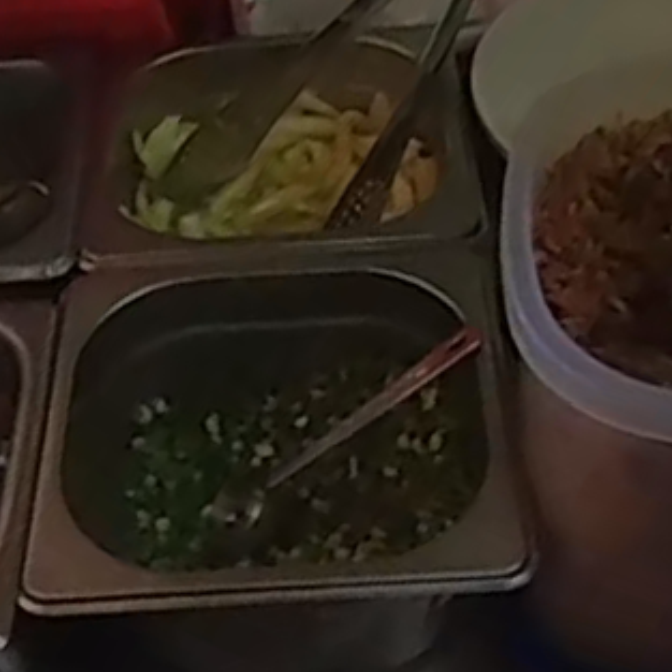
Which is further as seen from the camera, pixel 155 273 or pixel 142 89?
pixel 142 89

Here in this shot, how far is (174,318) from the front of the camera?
1.688 feet

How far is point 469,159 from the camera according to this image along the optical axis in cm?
54.2

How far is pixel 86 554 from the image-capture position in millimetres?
410

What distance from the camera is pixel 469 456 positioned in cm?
48.7

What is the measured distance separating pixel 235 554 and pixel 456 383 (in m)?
0.115

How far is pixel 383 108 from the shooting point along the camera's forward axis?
62.2cm

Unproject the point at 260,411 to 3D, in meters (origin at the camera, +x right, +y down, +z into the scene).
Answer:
(-0.033, 0.033, 0.538)

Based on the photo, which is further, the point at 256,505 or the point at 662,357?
the point at 256,505

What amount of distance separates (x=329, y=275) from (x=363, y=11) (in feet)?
0.673

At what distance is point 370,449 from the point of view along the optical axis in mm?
507

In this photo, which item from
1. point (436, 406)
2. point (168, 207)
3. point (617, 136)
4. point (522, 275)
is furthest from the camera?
point (168, 207)

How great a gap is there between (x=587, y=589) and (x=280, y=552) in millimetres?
124

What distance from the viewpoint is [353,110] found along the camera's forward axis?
63.2cm

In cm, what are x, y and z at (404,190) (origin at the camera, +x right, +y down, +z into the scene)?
(3.4, -7.1, 60.3)

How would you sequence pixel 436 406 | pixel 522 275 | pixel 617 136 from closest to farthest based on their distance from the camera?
pixel 522 275
pixel 617 136
pixel 436 406

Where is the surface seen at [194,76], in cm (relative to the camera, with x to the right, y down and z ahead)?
(-7.1, -13.0, 61.7)

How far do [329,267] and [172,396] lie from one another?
9.1 centimetres

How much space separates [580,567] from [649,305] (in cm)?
11.2

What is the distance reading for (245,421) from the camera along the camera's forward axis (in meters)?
0.538

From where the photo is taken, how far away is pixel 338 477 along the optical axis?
51.5 centimetres

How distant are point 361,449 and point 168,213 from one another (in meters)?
0.163

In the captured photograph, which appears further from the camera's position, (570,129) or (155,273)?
(155,273)
